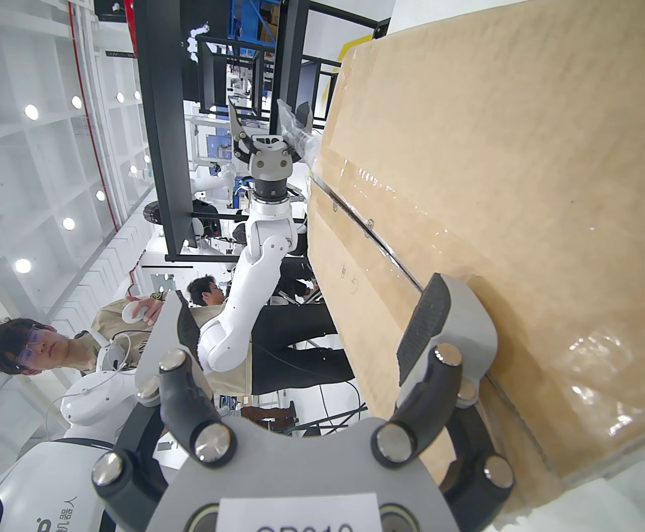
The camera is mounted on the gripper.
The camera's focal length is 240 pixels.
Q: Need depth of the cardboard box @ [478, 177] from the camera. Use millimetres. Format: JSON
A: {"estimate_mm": 98}
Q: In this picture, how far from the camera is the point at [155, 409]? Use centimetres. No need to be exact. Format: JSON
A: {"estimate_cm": 7}
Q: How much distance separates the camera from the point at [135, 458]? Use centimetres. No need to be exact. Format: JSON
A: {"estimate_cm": 6}
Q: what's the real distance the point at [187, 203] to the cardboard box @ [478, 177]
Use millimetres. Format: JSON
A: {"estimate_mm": 943}
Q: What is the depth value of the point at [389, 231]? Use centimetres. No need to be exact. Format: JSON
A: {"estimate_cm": 15}
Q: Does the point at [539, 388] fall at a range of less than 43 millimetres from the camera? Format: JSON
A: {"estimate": false}
